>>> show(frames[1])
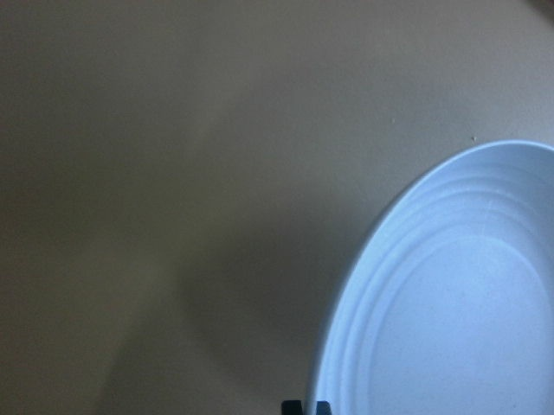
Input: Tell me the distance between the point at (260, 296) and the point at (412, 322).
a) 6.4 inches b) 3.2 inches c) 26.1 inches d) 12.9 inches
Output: b
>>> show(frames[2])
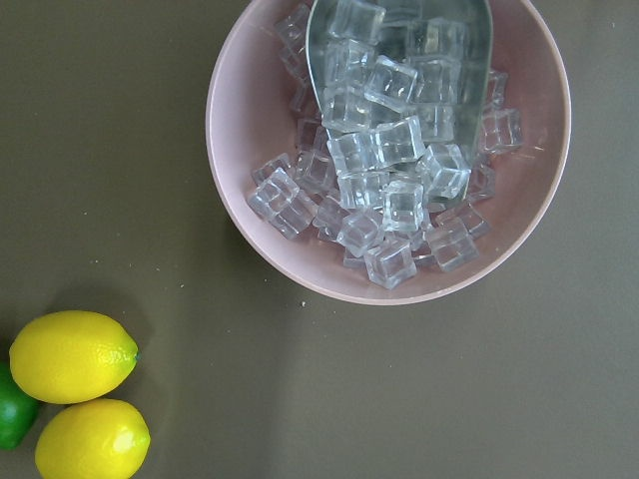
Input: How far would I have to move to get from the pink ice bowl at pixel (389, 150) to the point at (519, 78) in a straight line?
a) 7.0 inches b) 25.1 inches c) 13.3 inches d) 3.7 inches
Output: d
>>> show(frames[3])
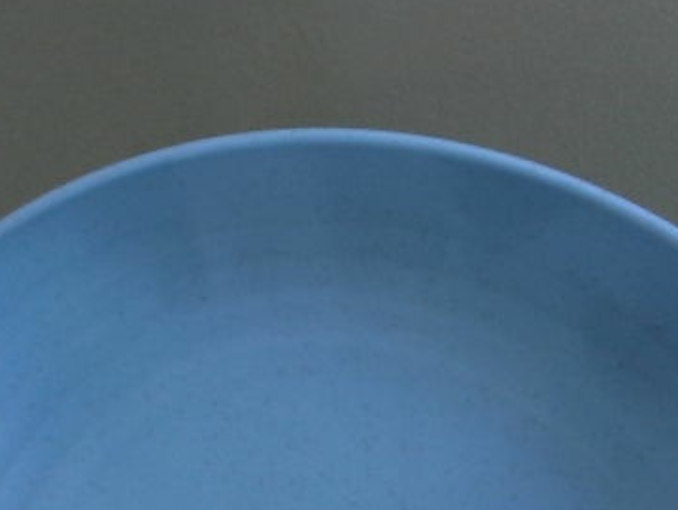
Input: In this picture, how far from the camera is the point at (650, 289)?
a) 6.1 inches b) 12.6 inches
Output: a
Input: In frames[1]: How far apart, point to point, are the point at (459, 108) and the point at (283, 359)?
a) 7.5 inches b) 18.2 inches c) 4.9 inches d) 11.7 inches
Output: a
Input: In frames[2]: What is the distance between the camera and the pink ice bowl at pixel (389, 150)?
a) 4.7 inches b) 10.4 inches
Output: b
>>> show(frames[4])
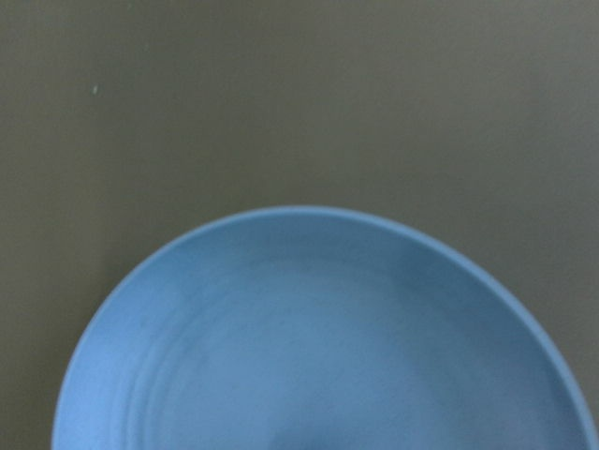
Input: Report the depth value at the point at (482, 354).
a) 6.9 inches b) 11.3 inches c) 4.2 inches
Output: a
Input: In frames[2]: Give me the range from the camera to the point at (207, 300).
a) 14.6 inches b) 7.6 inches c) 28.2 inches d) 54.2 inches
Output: a
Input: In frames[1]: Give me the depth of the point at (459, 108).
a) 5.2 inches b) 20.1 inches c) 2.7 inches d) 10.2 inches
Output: d
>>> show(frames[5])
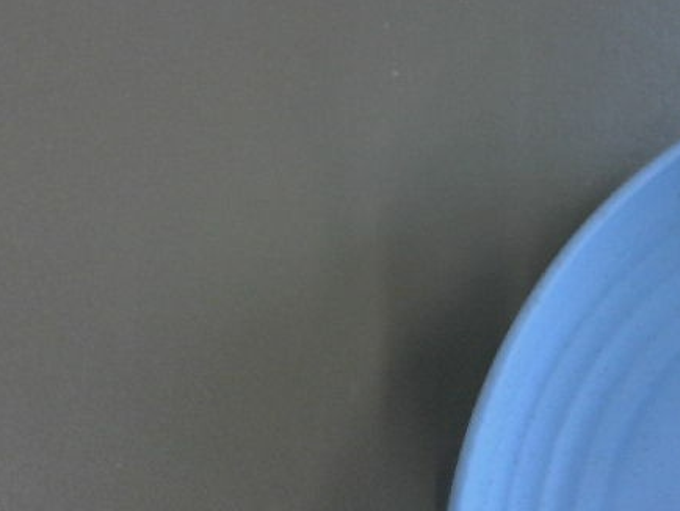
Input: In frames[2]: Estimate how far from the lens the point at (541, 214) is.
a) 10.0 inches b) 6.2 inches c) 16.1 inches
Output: a
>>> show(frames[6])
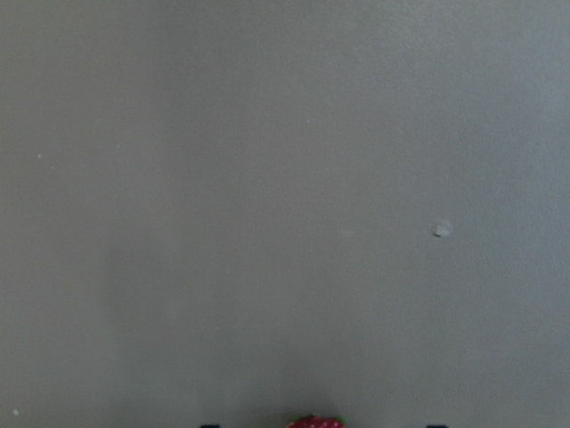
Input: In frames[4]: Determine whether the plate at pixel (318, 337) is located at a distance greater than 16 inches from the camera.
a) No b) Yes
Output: a
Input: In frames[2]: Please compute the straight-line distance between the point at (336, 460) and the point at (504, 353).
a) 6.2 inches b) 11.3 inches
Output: a
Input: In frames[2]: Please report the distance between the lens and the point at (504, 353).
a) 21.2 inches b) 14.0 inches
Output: b
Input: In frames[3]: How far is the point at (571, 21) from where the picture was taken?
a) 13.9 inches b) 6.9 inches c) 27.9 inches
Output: b
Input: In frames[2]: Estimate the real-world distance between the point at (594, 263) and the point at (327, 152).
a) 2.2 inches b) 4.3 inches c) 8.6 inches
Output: c
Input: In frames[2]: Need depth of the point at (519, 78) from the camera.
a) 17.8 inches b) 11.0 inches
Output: b
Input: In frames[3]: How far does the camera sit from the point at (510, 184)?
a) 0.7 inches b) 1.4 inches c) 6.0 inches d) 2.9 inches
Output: c
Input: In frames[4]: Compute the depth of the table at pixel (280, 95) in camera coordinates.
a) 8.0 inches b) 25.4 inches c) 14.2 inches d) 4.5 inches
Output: a
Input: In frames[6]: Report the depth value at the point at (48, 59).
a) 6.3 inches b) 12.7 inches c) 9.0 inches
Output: a
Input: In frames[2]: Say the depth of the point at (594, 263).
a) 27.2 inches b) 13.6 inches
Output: b
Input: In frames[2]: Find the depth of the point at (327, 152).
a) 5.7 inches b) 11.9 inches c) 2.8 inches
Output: b
